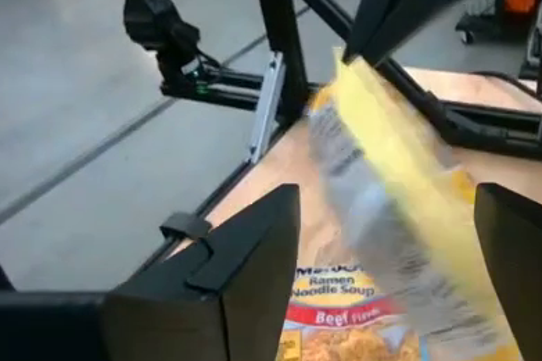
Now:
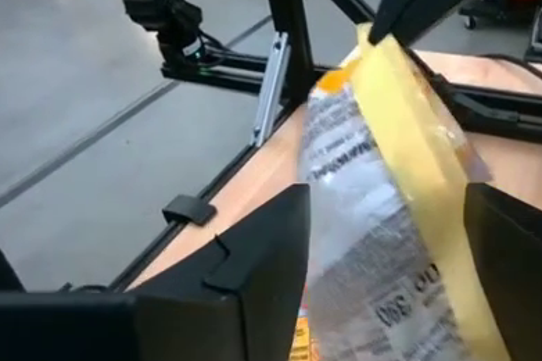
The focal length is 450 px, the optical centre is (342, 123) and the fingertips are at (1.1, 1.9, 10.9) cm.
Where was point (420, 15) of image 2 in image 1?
[385, 42]
